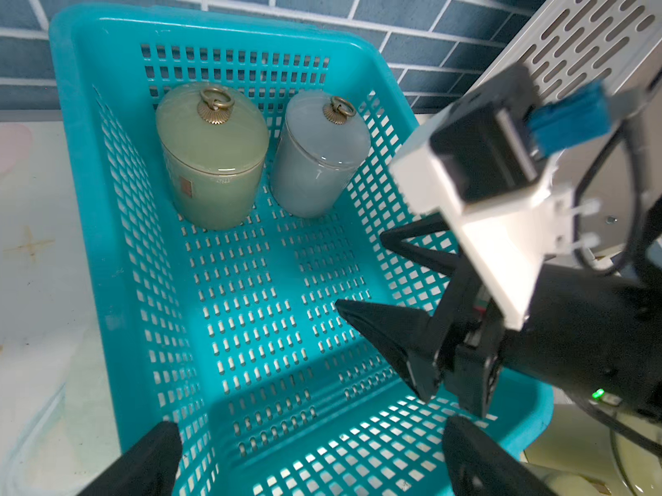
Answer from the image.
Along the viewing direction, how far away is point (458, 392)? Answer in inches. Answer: 5.1
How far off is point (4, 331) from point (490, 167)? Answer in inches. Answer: 12.1
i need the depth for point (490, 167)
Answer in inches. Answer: 3.4
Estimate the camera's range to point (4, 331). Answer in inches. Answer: 7.1
